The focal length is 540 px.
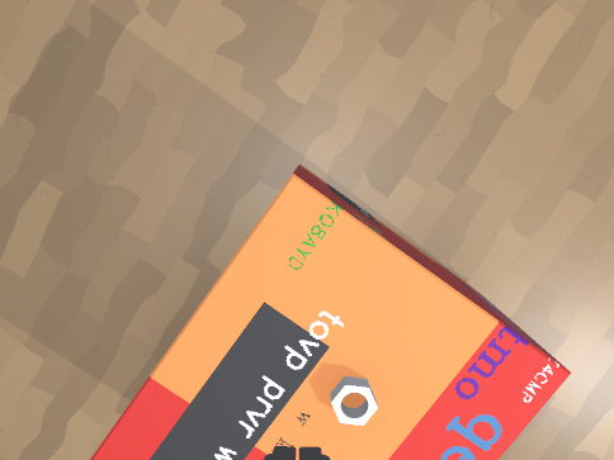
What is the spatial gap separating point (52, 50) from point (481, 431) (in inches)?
9.58

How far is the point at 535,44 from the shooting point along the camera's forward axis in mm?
250

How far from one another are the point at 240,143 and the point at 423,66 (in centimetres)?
9.3

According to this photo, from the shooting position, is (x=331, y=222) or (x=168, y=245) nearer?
(x=331, y=222)

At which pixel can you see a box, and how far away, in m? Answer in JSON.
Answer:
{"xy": [320, 332], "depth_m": 0.172}

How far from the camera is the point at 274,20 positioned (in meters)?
0.250

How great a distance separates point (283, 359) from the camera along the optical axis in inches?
6.83

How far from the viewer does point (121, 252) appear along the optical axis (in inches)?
10.52

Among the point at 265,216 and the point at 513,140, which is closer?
the point at 265,216

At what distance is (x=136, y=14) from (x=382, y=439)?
0.210 meters

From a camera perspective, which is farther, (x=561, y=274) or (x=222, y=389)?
(x=561, y=274)

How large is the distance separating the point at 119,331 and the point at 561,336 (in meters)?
0.223

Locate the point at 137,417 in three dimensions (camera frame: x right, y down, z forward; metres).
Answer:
(-0.056, 0.062, 0.177)

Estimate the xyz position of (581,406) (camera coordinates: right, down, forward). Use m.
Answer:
(0.141, 0.090, 0.277)

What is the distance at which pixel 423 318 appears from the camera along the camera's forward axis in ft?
0.561

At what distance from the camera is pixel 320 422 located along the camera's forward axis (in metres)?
0.177

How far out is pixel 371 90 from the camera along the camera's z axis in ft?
0.834

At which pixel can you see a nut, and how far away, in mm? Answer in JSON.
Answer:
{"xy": [358, 412], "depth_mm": 172}

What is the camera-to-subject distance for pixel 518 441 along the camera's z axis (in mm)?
281
